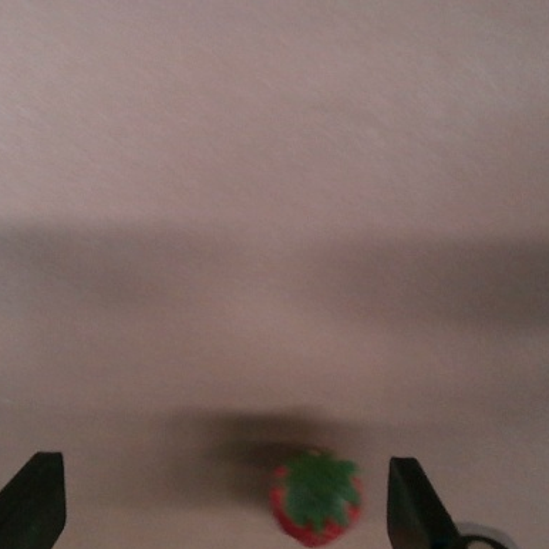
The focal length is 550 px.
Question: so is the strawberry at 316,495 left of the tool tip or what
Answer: no

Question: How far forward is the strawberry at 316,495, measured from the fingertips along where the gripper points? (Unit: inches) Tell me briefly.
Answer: The gripper's remaining advance to be level with the strawberry at 316,495 is 0.5in.

